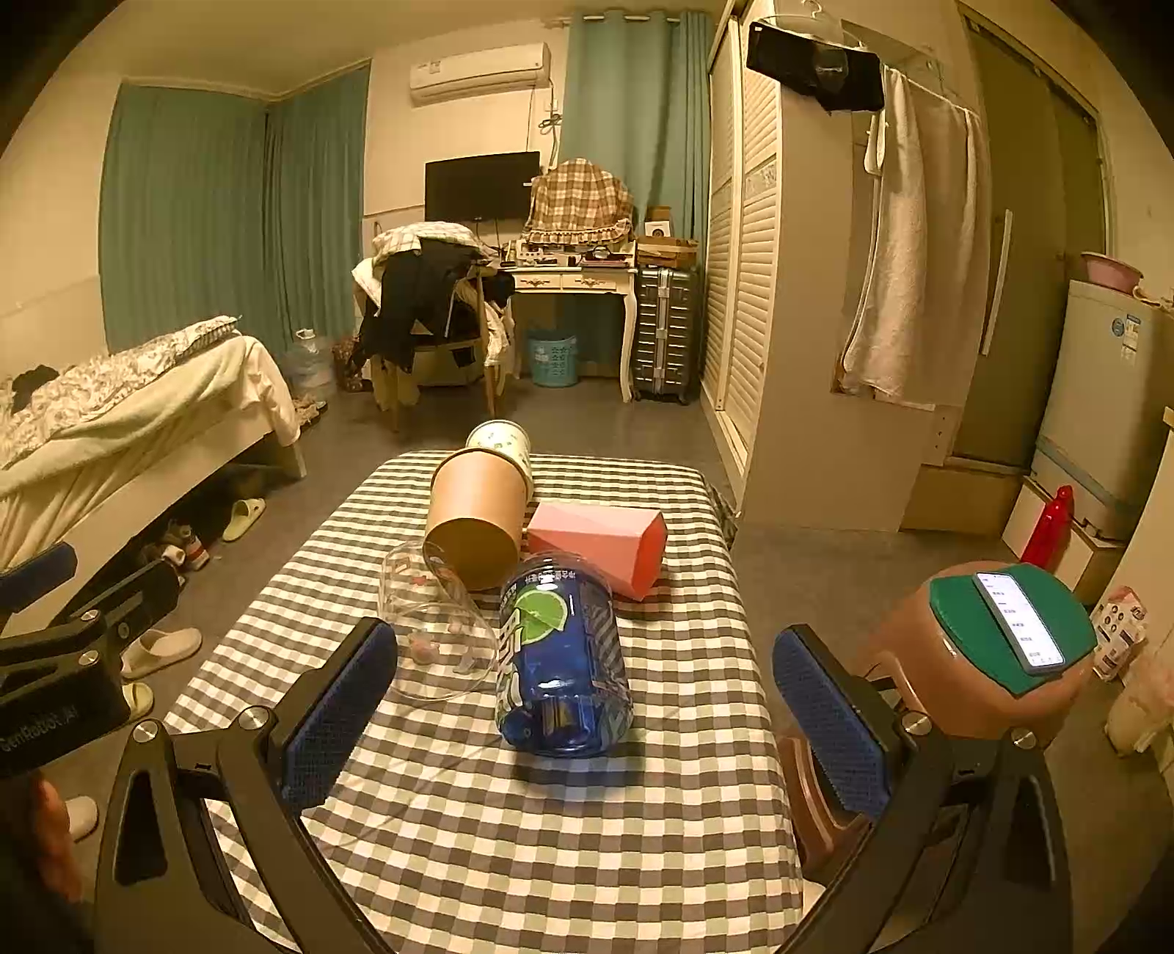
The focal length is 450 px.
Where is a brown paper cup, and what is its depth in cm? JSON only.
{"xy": [478, 488], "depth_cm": 32.9}
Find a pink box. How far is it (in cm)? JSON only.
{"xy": [621, 541], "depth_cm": 30.4}
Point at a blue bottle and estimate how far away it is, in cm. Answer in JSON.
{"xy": [564, 700], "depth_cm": 18.6}
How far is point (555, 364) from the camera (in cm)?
244.9
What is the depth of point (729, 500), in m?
1.46
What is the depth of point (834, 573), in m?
1.11
